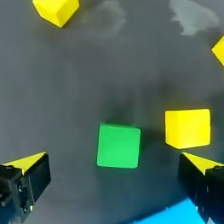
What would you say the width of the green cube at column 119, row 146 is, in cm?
Just about 2.9 centimeters.
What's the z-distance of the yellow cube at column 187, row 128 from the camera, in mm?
Somewhere near 128 millimeters.
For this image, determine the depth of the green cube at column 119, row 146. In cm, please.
12.1 centimeters from the camera.
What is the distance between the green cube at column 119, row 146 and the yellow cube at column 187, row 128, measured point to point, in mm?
I'd say 53 millimeters.
